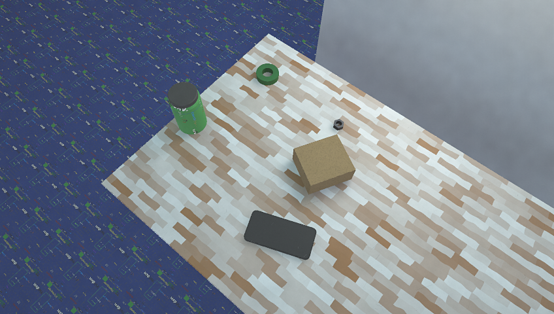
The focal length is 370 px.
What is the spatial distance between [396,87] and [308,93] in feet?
1.828

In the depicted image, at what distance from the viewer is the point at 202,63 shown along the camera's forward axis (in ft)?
6.661

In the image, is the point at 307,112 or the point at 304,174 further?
the point at 307,112

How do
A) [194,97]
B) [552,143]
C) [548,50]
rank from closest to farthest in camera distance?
[194,97] → [548,50] → [552,143]

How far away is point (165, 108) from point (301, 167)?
3.942ft

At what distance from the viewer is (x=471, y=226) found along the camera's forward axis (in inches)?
35.24

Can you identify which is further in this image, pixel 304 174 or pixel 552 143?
pixel 552 143

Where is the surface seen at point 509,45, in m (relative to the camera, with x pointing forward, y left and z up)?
(1.054, -0.660, 0.316)

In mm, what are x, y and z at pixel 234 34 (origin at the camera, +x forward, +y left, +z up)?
(2130, 245, 701)

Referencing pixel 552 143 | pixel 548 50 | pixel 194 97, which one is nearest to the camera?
pixel 194 97

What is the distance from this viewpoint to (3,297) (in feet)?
4.829

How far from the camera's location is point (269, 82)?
3.507 ft

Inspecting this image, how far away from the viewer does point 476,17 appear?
1059 millimetres

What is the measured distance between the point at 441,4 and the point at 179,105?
0.818 m

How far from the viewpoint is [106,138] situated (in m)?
1.808

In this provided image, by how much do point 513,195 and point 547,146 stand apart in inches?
16.43

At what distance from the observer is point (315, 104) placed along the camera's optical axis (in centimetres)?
105.0

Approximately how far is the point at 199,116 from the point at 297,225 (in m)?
0.367

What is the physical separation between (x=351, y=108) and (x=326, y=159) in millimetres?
219

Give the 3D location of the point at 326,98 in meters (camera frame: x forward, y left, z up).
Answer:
(1.061, -0.142, 0.167)

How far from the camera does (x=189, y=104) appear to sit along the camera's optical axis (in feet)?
2.910

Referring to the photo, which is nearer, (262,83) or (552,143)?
(262,83)

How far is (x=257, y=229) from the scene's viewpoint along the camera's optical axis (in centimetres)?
87.6
